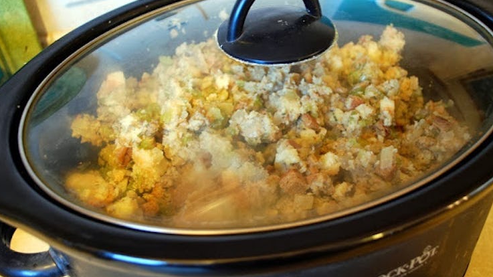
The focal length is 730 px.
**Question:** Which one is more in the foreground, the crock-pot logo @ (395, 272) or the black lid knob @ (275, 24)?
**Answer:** The crock-pot logo.

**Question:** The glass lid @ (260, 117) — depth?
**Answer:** 43.5 centimetres.

